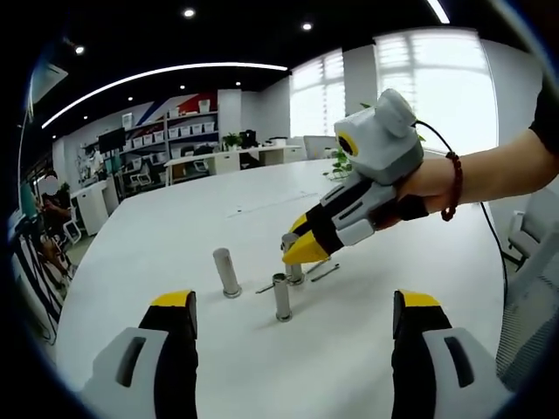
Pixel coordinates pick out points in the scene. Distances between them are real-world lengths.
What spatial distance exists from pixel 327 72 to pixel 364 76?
107.9 centimetres

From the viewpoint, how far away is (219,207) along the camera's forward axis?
0.502 m

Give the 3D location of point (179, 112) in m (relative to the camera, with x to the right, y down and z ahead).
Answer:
(-3.148, -2.847, 3.985)

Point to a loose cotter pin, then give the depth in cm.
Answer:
(323,275), 24.6 cm

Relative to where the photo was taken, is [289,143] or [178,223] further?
[289,143]

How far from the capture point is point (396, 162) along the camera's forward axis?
0.133 meters

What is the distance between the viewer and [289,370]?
0.123 meters

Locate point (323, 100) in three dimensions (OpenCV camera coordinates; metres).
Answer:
(0.682, -2.294, 3.264)

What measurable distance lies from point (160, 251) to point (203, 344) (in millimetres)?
232

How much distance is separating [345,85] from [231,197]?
3.148 meters

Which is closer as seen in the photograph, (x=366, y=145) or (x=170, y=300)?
(x=170, y=300)

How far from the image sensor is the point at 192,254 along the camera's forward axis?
0.293 m

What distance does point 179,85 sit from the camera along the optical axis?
3.666 m

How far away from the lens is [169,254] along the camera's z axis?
0.288 m

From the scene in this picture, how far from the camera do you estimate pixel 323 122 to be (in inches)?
135.57

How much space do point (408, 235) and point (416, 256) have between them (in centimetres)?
7.6

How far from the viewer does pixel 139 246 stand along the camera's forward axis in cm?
30.4

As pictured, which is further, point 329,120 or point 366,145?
point 329,120
